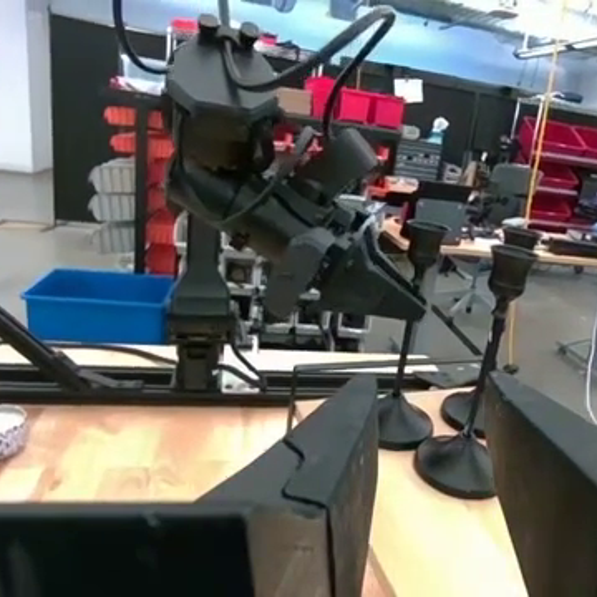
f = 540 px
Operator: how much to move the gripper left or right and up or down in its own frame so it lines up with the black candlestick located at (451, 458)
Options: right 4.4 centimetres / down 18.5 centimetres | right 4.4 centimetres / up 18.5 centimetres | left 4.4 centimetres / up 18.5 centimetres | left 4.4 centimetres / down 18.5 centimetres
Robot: right 4.4 centimetres / down 18.5 centimetres
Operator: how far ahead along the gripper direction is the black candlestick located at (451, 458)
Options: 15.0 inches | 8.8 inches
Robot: 8.8 inches
